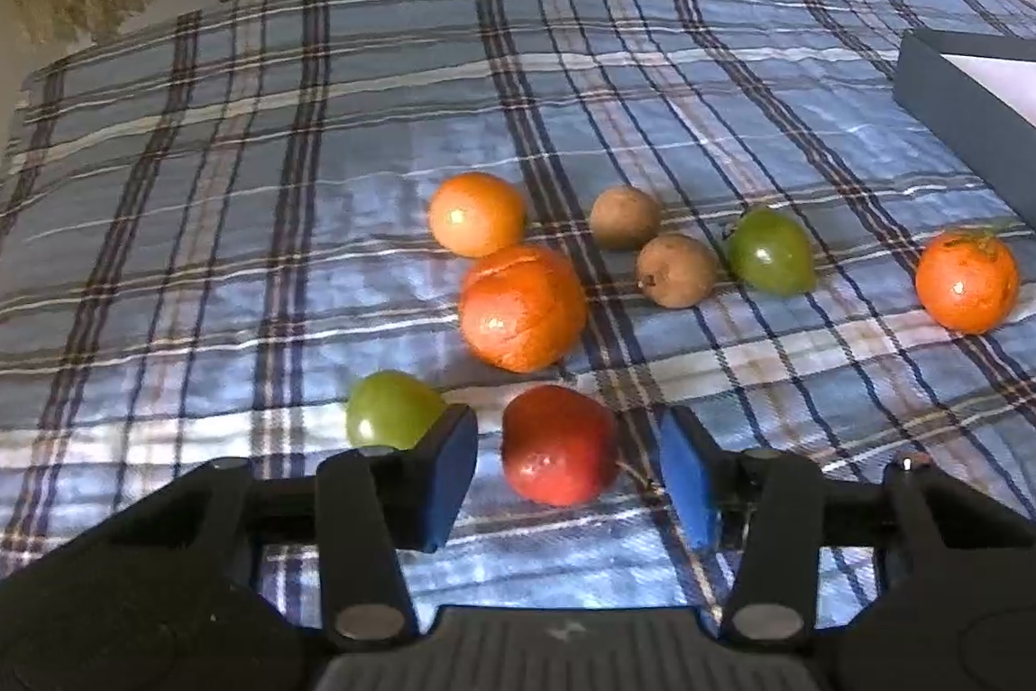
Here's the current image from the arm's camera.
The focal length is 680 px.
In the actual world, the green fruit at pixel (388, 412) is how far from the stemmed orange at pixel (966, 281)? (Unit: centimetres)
approx 18.7 centimetres
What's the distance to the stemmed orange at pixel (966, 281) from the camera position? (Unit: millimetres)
The camera is 200 millimetres from the stemmed orange at pixel (966, 281).
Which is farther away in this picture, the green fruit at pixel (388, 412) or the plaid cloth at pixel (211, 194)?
The plaid cloth is more distant.
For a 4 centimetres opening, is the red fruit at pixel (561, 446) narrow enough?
Yes.
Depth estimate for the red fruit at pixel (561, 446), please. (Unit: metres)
0.133 metres, roughly.
